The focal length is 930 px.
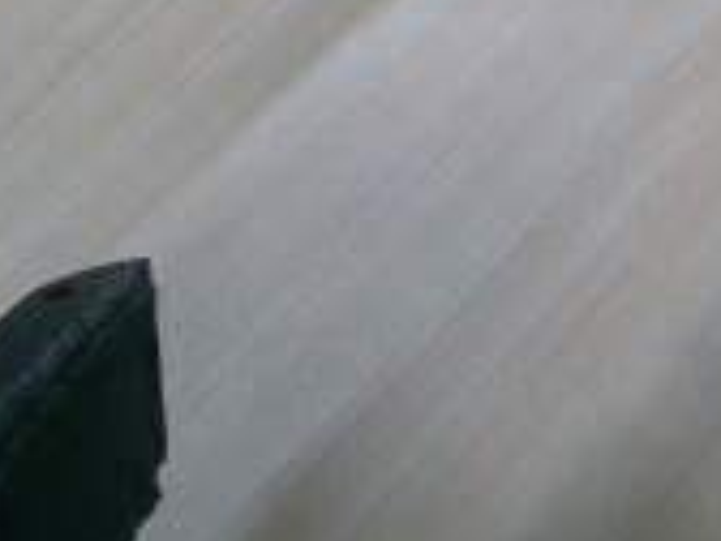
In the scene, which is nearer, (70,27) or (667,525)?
(667,525)

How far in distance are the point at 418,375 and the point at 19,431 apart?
0.237 feet

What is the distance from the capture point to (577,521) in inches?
4.89

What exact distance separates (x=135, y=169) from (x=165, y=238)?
0.044ft

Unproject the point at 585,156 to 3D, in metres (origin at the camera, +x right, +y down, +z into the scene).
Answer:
(0.036, -0.018, 0.145)

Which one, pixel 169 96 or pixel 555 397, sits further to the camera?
pixel 169 96

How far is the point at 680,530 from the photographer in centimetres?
12.3

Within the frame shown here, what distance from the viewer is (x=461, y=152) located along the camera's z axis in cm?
14.7

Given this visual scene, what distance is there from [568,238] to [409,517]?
4.8 cm

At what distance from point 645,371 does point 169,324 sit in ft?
0.228

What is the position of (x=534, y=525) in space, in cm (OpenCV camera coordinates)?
(2.4, 3.4, 12.5)

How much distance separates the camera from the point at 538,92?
15.0 centimetres

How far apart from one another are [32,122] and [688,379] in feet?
0.360

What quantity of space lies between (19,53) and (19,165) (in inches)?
0.84

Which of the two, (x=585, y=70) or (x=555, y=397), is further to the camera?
(x=585, y=70)

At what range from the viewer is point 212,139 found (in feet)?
0.494

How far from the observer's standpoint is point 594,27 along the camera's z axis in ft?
0.506

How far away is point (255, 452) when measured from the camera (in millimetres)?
131

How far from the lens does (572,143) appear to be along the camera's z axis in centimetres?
14.6

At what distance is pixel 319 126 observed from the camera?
0.150 m

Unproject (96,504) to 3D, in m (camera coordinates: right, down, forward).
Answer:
(-0.022, 0.020, 0.081)
